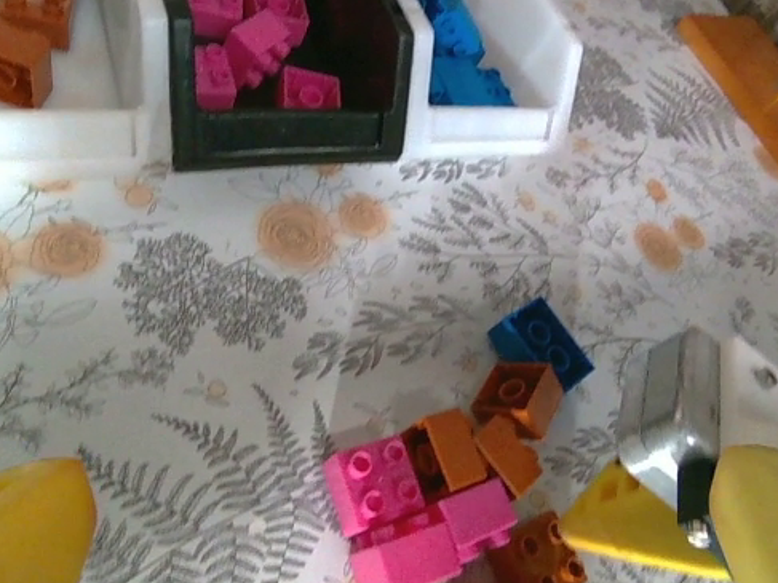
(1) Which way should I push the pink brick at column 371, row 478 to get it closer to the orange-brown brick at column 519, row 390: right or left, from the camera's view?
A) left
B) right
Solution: B) right
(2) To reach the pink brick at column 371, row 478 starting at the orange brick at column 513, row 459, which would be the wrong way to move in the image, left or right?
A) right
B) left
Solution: A) right
